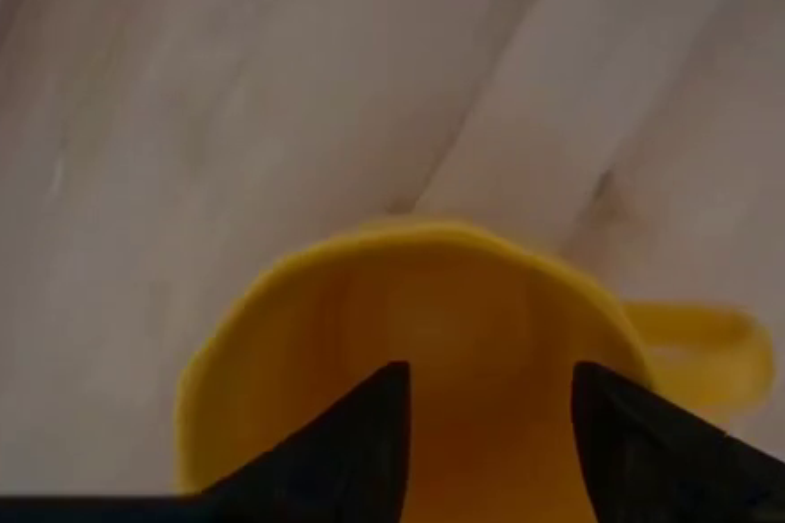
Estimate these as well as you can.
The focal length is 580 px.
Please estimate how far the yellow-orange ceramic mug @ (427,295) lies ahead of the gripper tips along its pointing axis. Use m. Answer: The yellow-orange ceramic mug @ (427,295) lies ahead of the gripper tips, along the gripper axis, by 0.070 m.
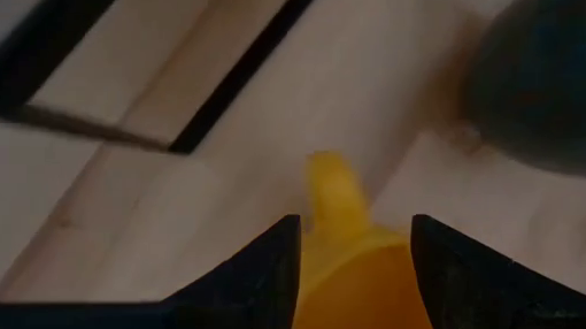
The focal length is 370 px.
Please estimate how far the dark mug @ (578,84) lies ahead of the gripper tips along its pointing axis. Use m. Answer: The dark mug @ (578,84) lies ahead of the gripper tips, along the gripper axis, by 0.027 m.
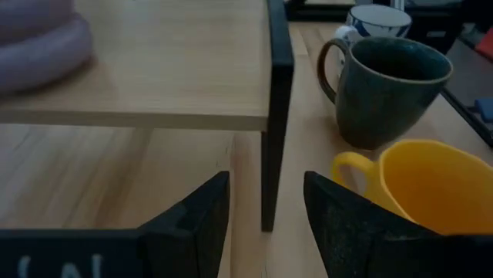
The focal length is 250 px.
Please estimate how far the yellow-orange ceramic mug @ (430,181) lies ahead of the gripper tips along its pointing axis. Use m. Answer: The yellow-orange ceramic mug @ (430,181) lies ahead of the gripper tips, along the gripper axis, by 0.085 m.
